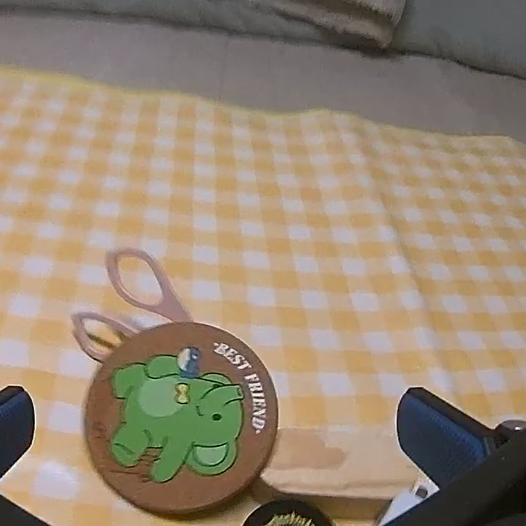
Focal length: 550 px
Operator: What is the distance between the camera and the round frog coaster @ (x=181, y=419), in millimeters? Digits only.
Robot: 256
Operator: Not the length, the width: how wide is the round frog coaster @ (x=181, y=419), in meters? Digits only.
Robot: 0.096
